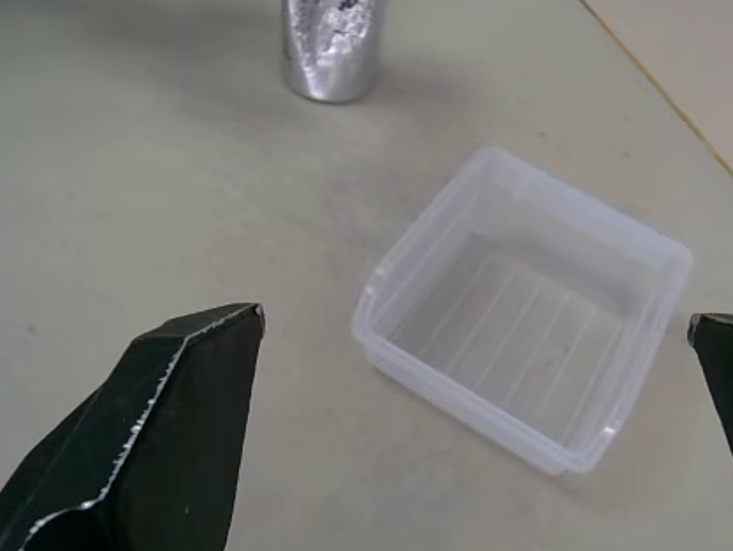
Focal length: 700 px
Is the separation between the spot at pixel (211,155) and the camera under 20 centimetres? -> No.
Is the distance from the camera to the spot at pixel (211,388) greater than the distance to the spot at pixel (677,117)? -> No.
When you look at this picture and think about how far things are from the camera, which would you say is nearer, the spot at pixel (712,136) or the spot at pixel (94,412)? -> spot at pixel (94,412)
